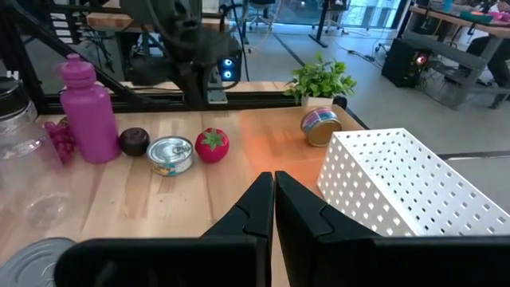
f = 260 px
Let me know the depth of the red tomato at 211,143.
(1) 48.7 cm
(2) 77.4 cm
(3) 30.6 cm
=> 1
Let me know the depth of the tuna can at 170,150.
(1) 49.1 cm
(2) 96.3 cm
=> 1
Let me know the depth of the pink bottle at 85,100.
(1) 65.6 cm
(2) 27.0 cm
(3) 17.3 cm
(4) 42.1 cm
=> 4
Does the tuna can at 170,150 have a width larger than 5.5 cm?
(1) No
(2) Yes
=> 2
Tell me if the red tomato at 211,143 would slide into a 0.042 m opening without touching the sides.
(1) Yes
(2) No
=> 2
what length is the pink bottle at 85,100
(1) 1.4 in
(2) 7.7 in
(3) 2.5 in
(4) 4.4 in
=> 2
